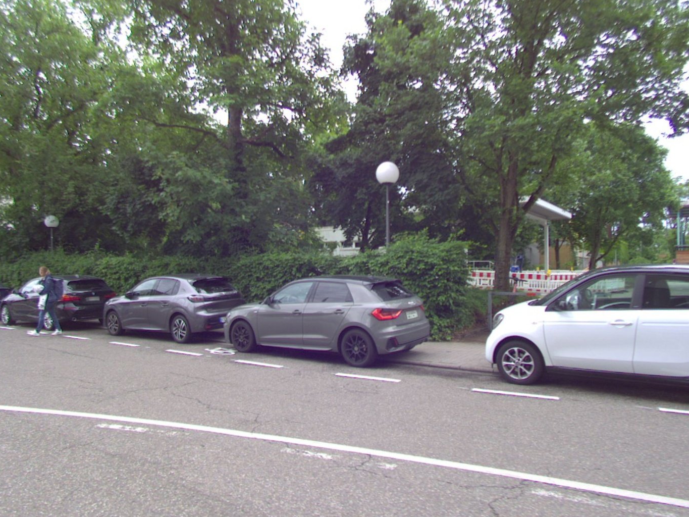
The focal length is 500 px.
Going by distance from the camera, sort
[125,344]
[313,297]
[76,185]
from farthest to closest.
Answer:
1. [76,185]
2. [125,344]
3. [313,297]

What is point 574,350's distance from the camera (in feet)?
21.1

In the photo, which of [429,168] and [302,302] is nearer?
[302,302]

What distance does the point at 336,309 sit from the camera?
811 centimetres

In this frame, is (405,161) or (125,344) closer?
(125,344)

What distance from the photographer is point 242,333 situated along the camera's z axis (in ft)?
30.6

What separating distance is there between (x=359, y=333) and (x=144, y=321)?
19.2 feet

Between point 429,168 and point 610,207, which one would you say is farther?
point 610,207

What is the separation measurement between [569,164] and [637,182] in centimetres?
2767

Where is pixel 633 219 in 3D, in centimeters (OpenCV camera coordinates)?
(2277, -296, 4104)

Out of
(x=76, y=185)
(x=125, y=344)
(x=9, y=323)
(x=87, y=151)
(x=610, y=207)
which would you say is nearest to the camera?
(x=125, y=344)

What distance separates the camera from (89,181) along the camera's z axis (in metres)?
21.8

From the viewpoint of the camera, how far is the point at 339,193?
16286mm

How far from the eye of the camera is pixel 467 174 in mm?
14167

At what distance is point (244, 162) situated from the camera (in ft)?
55.3

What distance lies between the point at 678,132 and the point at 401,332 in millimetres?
10727

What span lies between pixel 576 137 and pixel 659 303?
5.88 metres

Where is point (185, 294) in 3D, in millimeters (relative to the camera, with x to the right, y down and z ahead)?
(-3443, 757, 10718)

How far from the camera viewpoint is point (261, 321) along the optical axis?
29.7 ft

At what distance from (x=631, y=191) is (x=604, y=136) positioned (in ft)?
91.2

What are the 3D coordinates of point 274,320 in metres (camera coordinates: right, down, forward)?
(-1.25, 1.08, 8.88)

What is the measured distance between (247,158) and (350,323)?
10.3m

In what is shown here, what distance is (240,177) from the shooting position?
47.1ft
